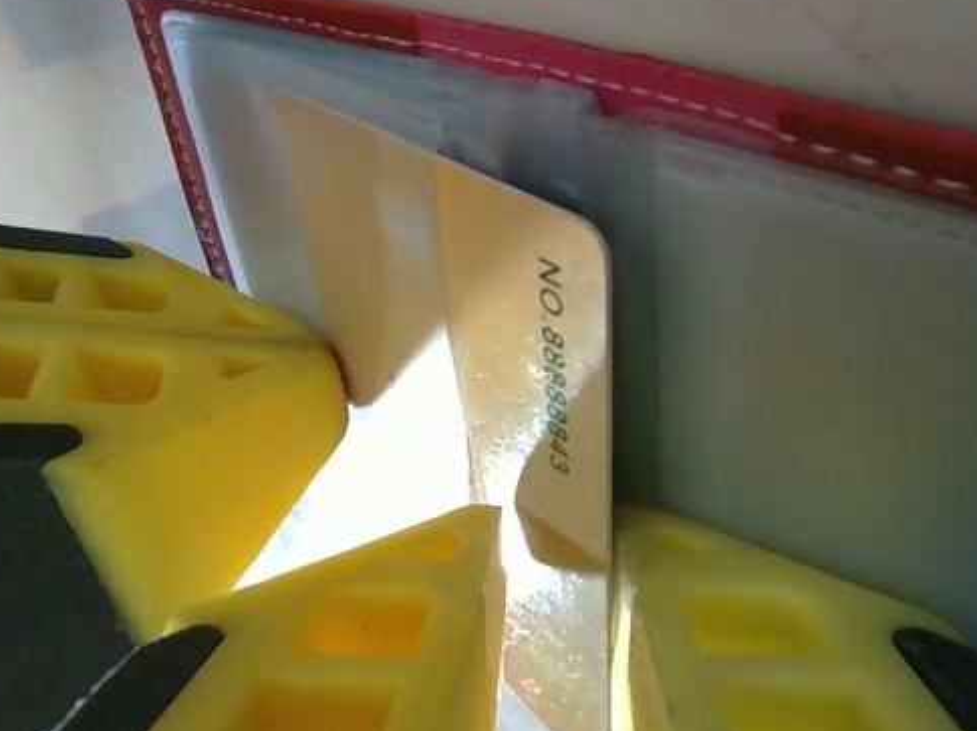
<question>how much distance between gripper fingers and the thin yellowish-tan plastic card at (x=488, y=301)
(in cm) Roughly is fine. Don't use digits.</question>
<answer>three centimetres</answer>
